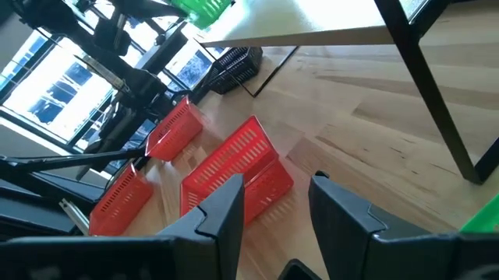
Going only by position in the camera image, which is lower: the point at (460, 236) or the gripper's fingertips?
the point at (460, 236)
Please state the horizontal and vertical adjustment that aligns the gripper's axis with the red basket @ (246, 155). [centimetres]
left 2.2 centimetres and down 9.7 centimetres
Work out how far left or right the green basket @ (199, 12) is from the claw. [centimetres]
left 9.9 centimetres
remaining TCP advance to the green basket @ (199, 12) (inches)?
14.1 inches
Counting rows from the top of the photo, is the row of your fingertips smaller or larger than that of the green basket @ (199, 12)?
larger
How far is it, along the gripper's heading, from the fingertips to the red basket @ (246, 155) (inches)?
9.7 inches
